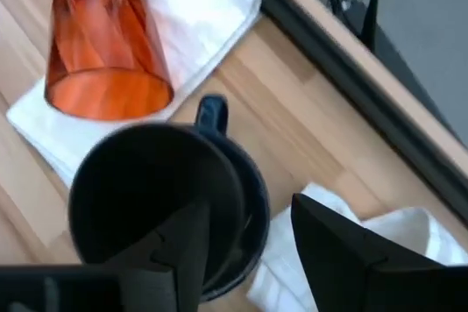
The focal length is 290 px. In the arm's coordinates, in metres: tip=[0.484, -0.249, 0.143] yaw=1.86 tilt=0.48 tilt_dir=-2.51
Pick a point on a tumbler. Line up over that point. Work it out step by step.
Tumbler: pixel (104, 61)
Spot straight below the gripper: (263, 199)
Offset right in the image ~ -0.097 m
Offset up in the image ~ 0.083 m
Image right, in the arm's axes = (cos(yaw), sin(yaw)) = (cos(1.86), sin(1.86)) = (-0.285, 0.958)
Image up, in the arm's axes = (-sin(yaw), cos(yaw)) = (-0.958, -0.285)
Move = offset right * image right + offset up * image up = -0.097 * (-0.285, 0.958) + 0.083 * (-0.958, -0.285) = (-0.052, -0.117) m
Target = tip + move = (0.484, -0.249) + (-0.052, -0.117) = (0.432, -0.366) m
Length of the move = sqrt((-0.052)**2 + (-0.117)**2) = 0.128 m
Lined up before the move (within 0.02 m)? 0.128 >= 0.02, so no
